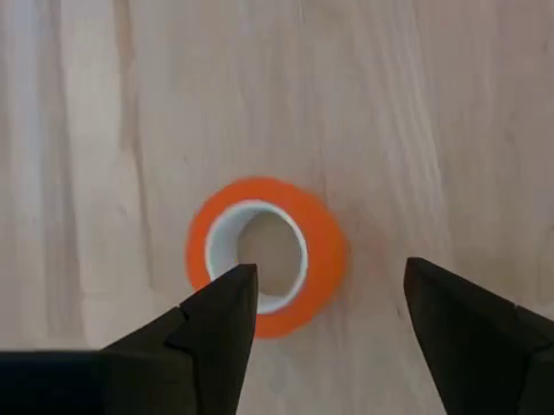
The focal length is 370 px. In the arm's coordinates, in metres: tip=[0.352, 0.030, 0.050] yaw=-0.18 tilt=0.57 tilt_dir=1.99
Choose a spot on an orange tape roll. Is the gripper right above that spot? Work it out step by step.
Orange tape roll: at (259, 195)
Where the gripper would land: (361, 265)
Offset right in the picture ≈ -0.036 m
Offset up in the picture ≈ 0.028 m
Picture right, in the arm's axes = (cos(yaw), sin(yaw)) = (cos(-0.18), sin(-0.18)) = (0.984, -0.179)
Picture up, in the arm's axes = (-sin(yaw), cos(yaw)) = (0.179, 0.984)
Move = offset right · picture right + offset up · picture up = -0.036 · (0.984, -0.179) + 0.028 · (0.179, 0.984) = (-0.030, 0.034) m
New position = tip + move = (0.352, 0.030) + (-0.030, 0.034) = (0.322, 0.064) m
Distance to move = √((-0.030)² + 0.034²) = 0.045 m
Lined up (within 0.02 m)? 0.045 ≥ 0.02, so no
